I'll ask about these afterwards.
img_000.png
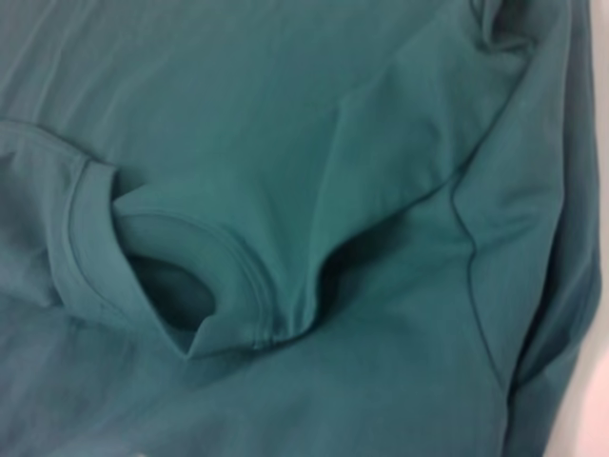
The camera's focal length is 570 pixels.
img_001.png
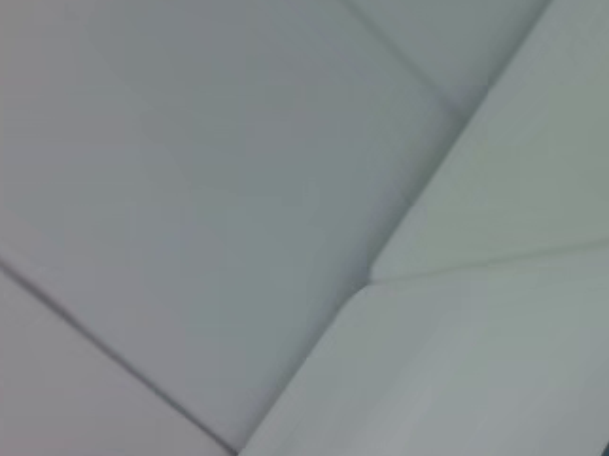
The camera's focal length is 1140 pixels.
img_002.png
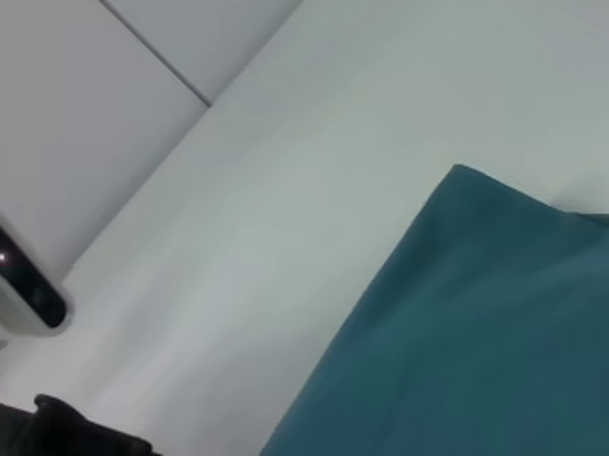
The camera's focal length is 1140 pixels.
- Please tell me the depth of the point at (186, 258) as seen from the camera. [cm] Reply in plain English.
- The distance between the camera and the point at (186, 258) comes out to 75.8 centimeters.
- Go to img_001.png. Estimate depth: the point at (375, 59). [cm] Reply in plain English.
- From the lens, the point at (375, 59) is about 108.2 centimeters away.
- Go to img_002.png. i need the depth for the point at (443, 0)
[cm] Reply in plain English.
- The distance between the lens and the point at (443, 0) is 74.2 centimeters.
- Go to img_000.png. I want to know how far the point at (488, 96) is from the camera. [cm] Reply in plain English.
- The point at (488, 96) lies at roughly 25.0 centimeters from the camera.
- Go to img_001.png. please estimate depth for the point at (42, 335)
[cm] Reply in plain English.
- The point at (42, 335) sits 94.0 centimeters from the camera.
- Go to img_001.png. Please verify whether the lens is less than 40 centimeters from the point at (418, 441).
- no
